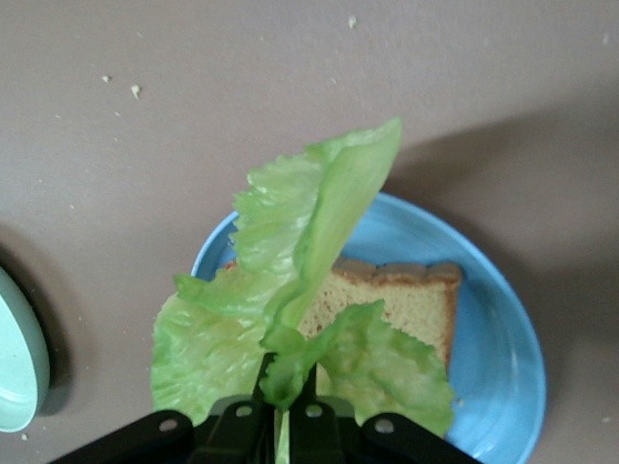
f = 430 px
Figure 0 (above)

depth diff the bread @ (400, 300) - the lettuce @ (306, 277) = 0.078 metres
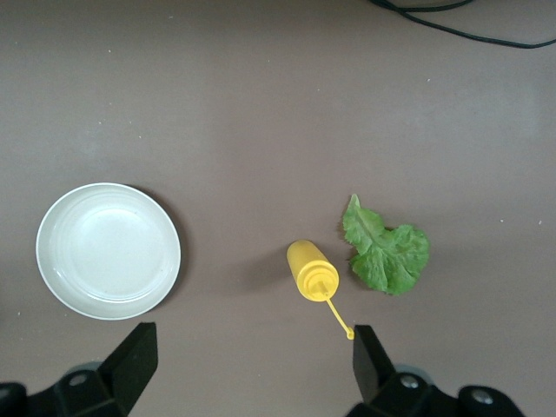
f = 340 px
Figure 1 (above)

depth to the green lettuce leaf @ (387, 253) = 0.509 metres
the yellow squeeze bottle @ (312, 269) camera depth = 0.373 metres
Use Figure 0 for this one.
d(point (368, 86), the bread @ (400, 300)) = 0.109 metres
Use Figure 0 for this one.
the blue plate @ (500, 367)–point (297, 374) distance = 0.130 metres
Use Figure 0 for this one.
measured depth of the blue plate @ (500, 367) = 0.213 metres
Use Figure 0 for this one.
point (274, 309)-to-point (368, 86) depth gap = 0.075 metres
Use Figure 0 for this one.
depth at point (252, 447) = 0.103 metres
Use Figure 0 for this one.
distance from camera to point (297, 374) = 0.133 metres
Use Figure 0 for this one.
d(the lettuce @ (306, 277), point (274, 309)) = 0.014 metres
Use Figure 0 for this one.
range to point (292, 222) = 0.141 metres
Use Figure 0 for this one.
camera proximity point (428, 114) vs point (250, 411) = point (250, 411)
